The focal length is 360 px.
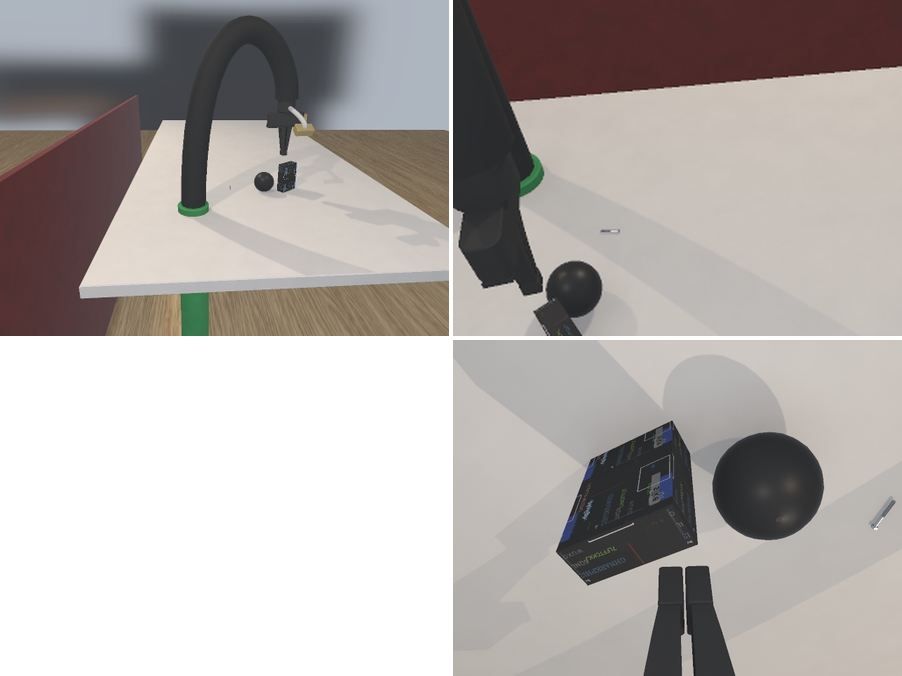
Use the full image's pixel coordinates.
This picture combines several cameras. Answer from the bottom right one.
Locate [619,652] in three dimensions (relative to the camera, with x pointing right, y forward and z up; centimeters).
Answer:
(-6.3, 38.7, -15.6)

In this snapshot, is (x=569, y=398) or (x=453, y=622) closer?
(x=569, y=398)

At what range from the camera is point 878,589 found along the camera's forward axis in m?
0.332

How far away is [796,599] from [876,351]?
0.718 feet

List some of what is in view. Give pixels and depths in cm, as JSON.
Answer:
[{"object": "bolt", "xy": [883, 515], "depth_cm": 27.7}, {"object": "box", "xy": [632, 507], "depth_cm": 17.1}, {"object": "ball", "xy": [768, 485], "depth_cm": 19.2}]

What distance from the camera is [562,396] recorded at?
22.3 centimetres

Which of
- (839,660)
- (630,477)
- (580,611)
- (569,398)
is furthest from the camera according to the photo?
(839,660)

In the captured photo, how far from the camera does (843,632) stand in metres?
0.370

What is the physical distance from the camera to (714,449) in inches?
9.65

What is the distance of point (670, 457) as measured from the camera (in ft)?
0.633

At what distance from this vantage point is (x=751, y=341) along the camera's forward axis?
0.205 meters

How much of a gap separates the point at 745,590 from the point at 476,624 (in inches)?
10.38

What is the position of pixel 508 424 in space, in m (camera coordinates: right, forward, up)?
(-0.109, 0.233, 0.054)

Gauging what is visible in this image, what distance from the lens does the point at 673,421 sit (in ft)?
0.765

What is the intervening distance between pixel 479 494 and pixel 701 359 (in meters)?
0.185

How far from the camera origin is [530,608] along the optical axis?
0.342 metres

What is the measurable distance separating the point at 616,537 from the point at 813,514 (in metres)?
0.115

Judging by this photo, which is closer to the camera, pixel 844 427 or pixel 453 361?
pixel 453 361
